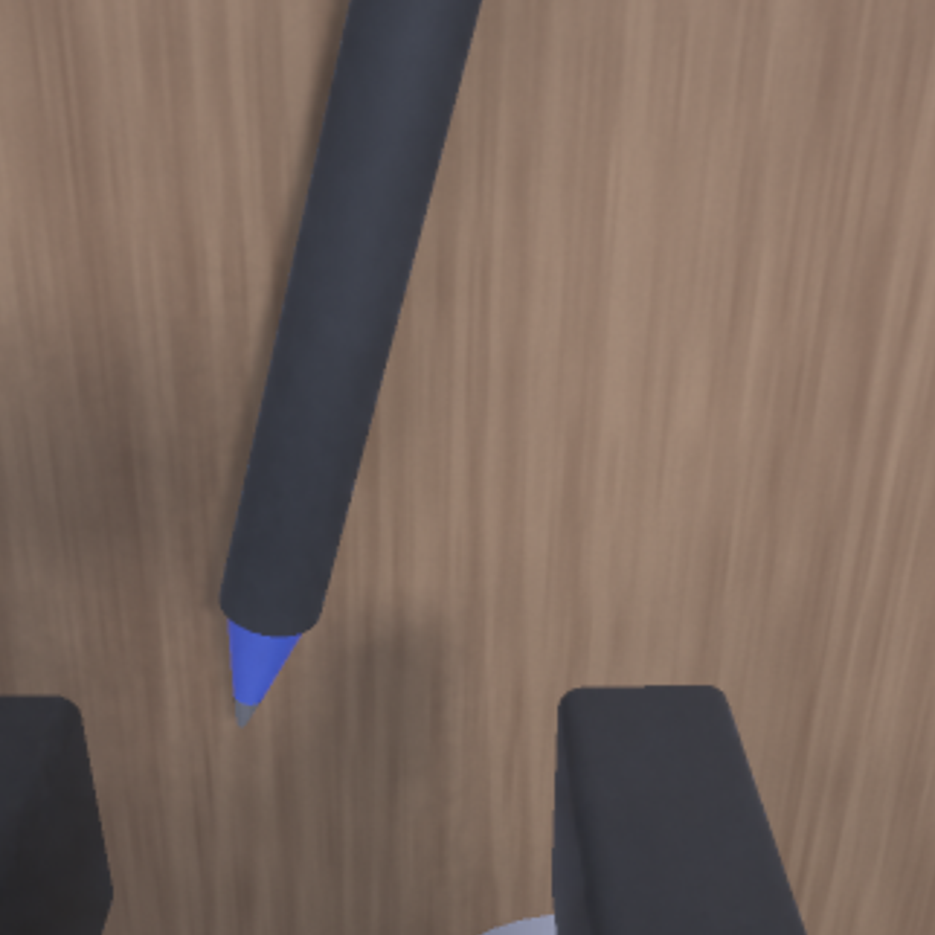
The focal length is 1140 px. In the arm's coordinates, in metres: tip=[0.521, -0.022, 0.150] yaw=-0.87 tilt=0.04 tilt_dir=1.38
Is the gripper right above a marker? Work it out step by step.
Marker: at (367, 196)
Where the gripper would land: (377, 475)
Offset right in the picture ≈ 0.002 m
Offset up in the picture ≈ 0.039 m
Picture right, in the arm's axes = (cos(yaw), sin(yaw)) = (cos(-0.87), sin(-0.87)) = (0.645, -0.764)
Picture up, in the arm's axes = (-sin(yaw), cos(yaw)) = (0.764, 0.645)
Move = offset right · picture right + offset up · picture up = 0.002 · (0.645, -0.764) + 0.039 · (0.764, 0.645) = (0.031, 0.024) m
Target = tip + move = (0.521, -0.022) + (0.031, 0.024) = (0.552, 0.002) m
Distance to move = √(0.031² + 0.024²) = 0.039 m
Lined up (within 0.02 m)? 0.039 ≥ 0.02, so no
